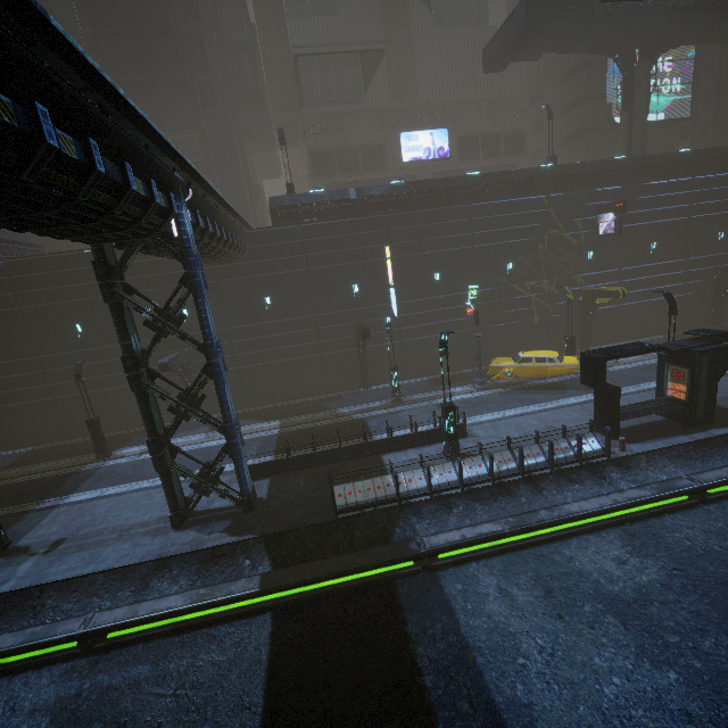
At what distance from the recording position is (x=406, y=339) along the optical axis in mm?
27078

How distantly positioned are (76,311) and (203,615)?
21.4 metres

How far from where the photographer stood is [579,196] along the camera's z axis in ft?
87.5

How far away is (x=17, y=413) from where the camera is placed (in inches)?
945

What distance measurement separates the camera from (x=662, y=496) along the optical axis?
12.4 m

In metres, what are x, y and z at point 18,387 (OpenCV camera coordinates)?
(-22.63, 1.53, 23.86)

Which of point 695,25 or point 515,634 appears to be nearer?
point 515,634

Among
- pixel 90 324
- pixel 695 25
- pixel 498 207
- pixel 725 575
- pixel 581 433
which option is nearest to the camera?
pixel 725 575

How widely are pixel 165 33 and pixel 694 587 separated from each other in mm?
46697

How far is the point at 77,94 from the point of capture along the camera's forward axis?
6.11 metres

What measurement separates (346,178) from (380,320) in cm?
2016

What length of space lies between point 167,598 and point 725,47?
65178mm

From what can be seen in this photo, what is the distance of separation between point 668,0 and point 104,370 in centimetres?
4634

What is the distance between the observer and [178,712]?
335 inches

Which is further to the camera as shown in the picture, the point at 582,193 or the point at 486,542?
the point at 582,193

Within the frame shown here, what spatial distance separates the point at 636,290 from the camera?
29.1m

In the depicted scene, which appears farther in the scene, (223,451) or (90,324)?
(90,324)

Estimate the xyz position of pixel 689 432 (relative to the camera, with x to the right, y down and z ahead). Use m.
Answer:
(13.60, 2.87, 15.19)

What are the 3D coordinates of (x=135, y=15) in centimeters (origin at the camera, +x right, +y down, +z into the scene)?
(-1874, -2864, 2991)

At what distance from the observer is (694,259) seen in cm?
2927

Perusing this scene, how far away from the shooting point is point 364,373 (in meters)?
26.3

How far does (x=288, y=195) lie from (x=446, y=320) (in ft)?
46.7

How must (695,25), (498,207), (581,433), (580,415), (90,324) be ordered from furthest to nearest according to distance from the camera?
(695,25) > (498,207) > (90,324) > (580,415) > (581,433)
